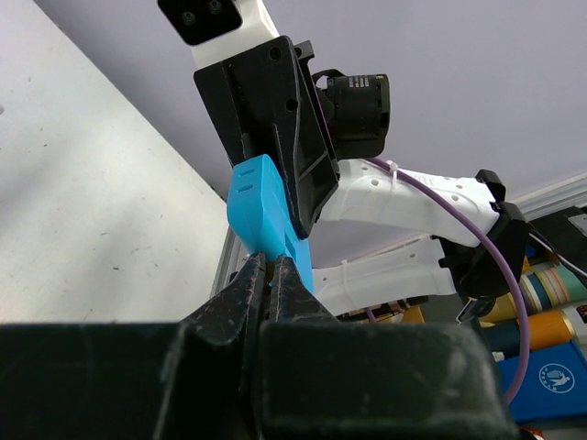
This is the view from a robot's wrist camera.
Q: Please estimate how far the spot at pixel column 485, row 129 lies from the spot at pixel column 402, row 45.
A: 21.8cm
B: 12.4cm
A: A: 21.8cm
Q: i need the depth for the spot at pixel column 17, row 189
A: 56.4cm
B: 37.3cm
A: B: 37.3cm
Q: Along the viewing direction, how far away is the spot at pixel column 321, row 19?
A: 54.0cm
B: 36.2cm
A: A: 54.0cm
